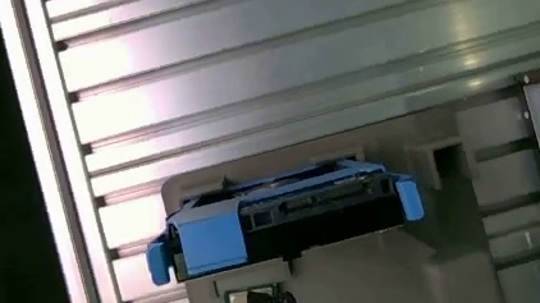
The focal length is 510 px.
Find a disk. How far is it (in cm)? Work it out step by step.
Pixel: (280, 217)
Edge pixels: (147, 249), (417, 183)
Size in pixels = sqrt((417 - 147)^2 + (249 - 183)^2) = 278 px
Real size: about 11.3 cm
Distance = focal length * real size / size in pixels = 510 * 11.3 / 278 = 20.7 cm
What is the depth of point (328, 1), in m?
0.374
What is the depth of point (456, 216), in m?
0.363
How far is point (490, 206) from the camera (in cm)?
37.0
